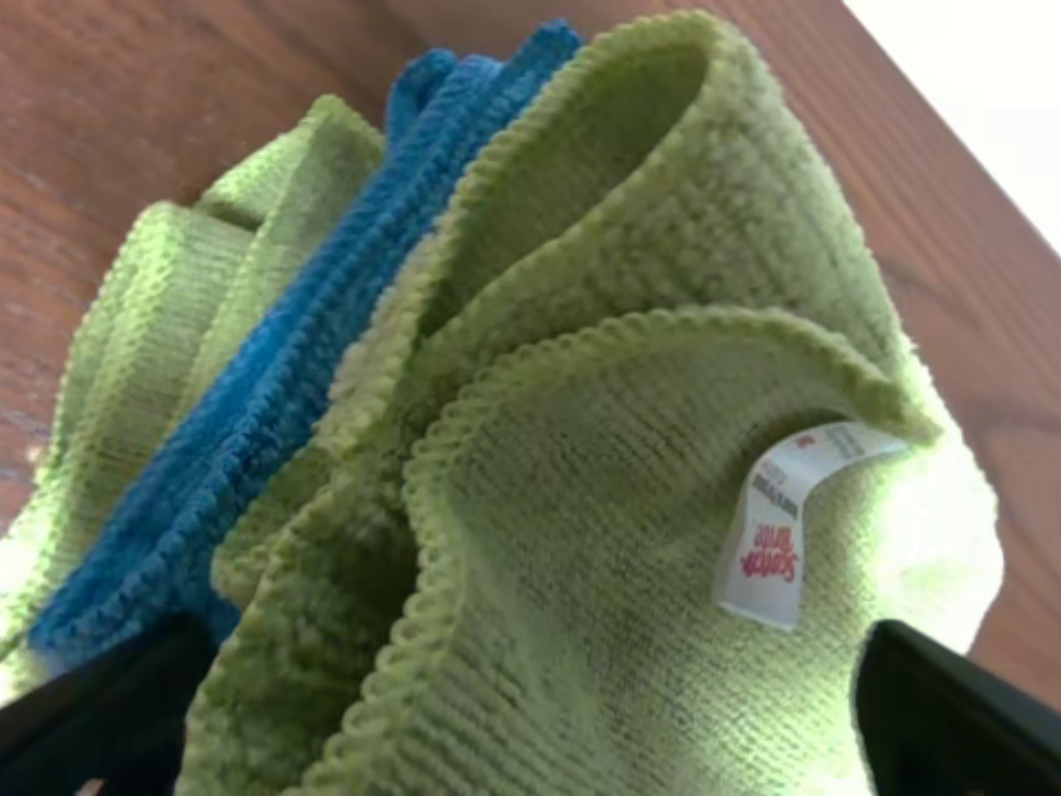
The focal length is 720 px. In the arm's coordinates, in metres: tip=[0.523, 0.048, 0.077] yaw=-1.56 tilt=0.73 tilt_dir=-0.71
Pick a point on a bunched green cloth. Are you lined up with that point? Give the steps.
Bunched green cloth: pixel (657, 443)
Where the gripper would land if lowered straight down: (521, 653)
Error right in the image ≈ 0.013 m
Error up in the image ≈ 0.028 m
Image right, in the arm's axes = (cos(yaw), sin(yaw)) = (cos(-1.56), sin(-1.56)) = (0.011, -1.000)
Image up, in the arm's axes = (-sin(yaw), cos(yaw)) = (1.000, 0.011)
Move = error right × image right + error up × image up = 0.013 × (0.011, -1.000) + 0.028 × (1.000, 0.011) = (0.028, -0.013) m
New position = tip + move = (0.523, 0.048) + (0.028, -0.013) = (0.551, 0.035) m
Distance to move = √(0.028² + (-0.013)²) = 0.031 m
Lined up (within 0.02 m)? 0.031 ≥ 0.02, so no
